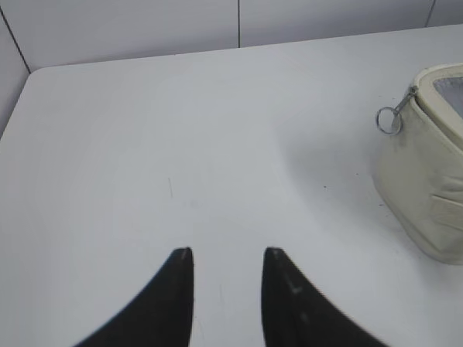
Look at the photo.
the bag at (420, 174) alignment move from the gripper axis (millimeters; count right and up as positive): [185, -54]
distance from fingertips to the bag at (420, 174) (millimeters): 305
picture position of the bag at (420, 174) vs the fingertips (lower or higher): higher
